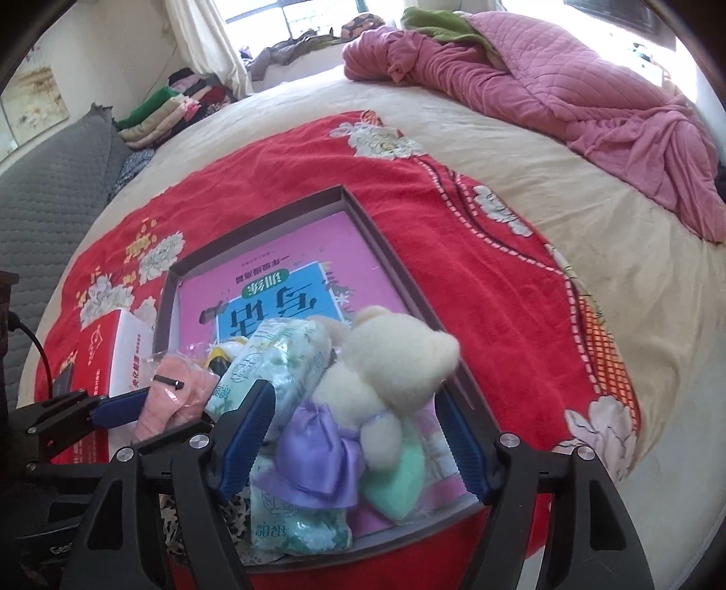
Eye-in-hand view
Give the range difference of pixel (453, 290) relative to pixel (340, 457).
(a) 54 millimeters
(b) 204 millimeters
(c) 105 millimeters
(c) 105 millimeters
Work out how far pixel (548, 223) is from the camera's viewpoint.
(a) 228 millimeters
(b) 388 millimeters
(a) 228 millimeters
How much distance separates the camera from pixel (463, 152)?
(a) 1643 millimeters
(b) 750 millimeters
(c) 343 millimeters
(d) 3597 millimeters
(c) 343 millimeters
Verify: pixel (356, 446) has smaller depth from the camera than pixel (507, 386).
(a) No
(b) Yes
(b) Yes
